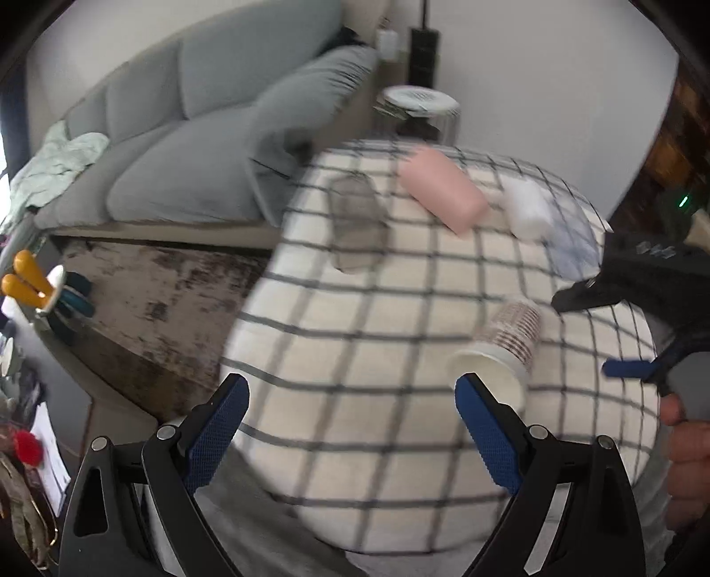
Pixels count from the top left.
Q: Out of pixel column 391, row 102 and the table at column 355, row 311, which is closer in?
A: The table at column 355, row 311
Q: Which of the point at column 422, row 107 or the grey sofa at column 178, row 133 is the shorter distance from the camera?
A: The point at column 422, row 107
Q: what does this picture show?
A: a gripper with blue pads reaching over a table with a checked cloth and several cups lying on it, in a room with a grey sofa.
Q: Guess how far pixel column 328, row 372 is from the lens.
A: Approximately 23.8cm
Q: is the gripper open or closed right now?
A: it's open
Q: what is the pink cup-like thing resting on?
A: it's lying on the white and dark checked tablecloth.
